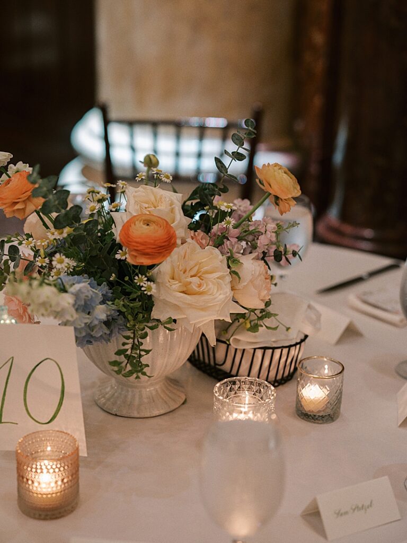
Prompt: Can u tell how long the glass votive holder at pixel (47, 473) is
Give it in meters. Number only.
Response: 0.10

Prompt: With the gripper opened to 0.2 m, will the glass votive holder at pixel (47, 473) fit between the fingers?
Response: Yes.

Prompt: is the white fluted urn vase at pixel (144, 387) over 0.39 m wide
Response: No.

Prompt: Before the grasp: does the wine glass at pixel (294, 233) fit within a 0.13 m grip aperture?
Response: Yes.

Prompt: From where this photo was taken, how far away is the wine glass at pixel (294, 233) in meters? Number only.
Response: 1.69

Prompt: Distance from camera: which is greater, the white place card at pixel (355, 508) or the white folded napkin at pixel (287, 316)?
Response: white folded napkin

